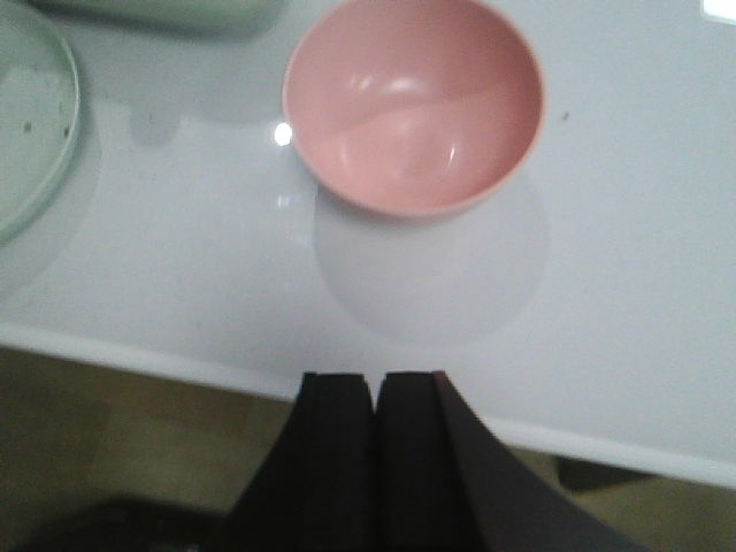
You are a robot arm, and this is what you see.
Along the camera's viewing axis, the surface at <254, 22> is 15 in out.
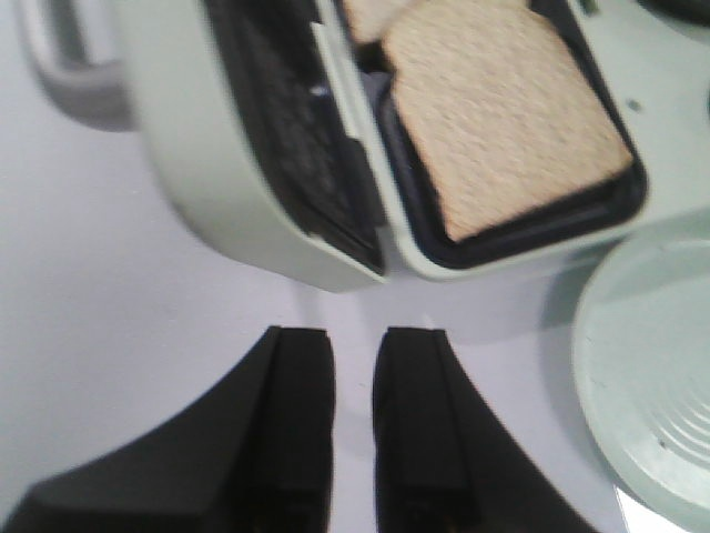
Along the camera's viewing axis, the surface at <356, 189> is 11 in out.
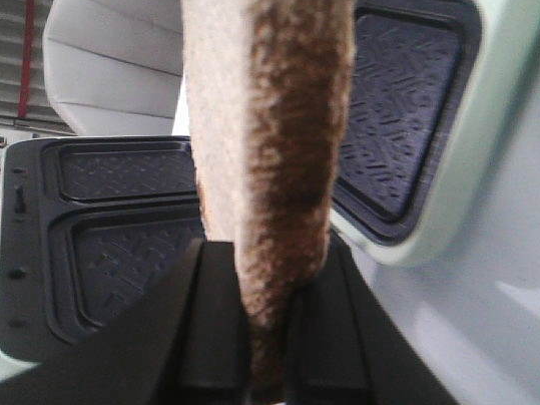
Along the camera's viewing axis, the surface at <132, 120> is 50 in out.
